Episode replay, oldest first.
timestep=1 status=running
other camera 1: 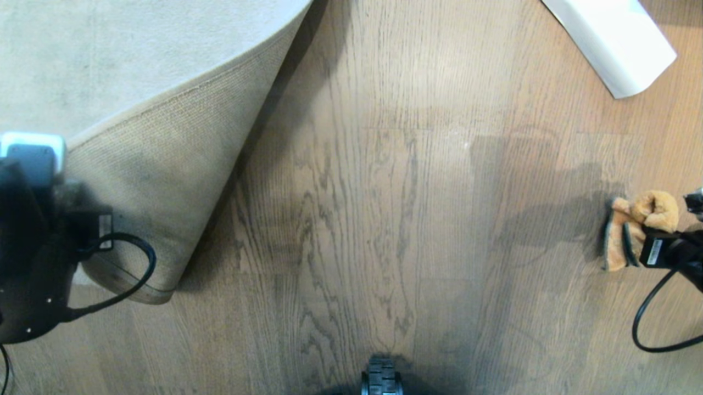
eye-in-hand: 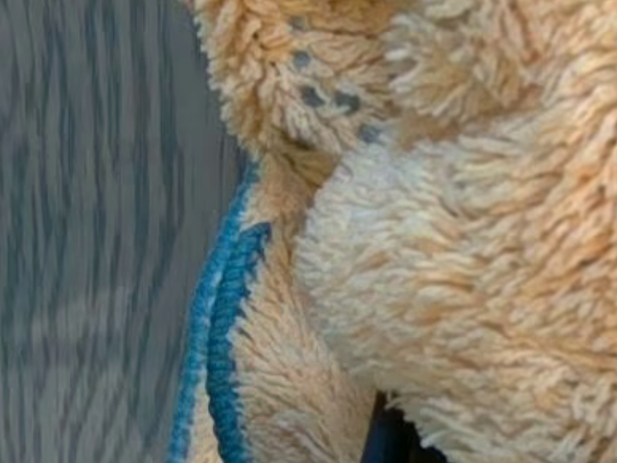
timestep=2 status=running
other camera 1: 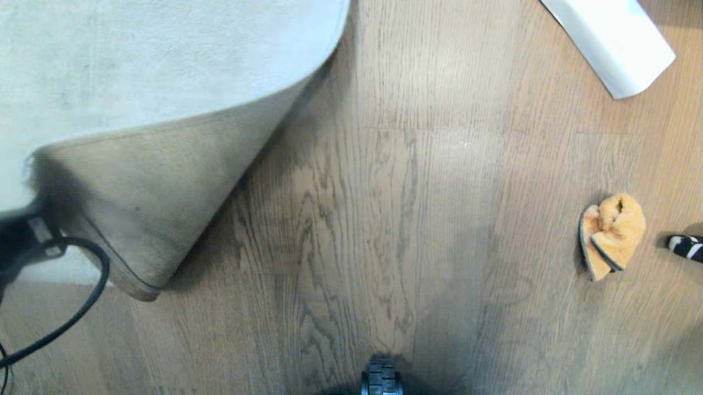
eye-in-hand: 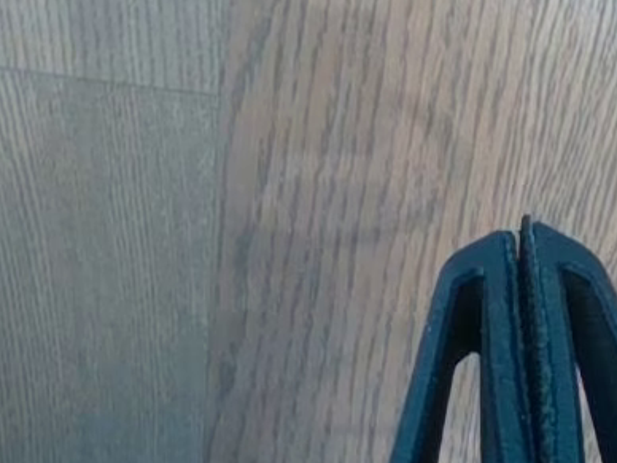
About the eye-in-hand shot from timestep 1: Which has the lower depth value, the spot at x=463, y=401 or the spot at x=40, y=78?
spot at x=463, y=401
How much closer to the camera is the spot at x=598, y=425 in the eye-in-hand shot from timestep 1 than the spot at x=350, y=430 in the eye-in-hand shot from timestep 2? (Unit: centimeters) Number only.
39.6
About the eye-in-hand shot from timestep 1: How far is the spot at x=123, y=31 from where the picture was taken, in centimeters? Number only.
16.6
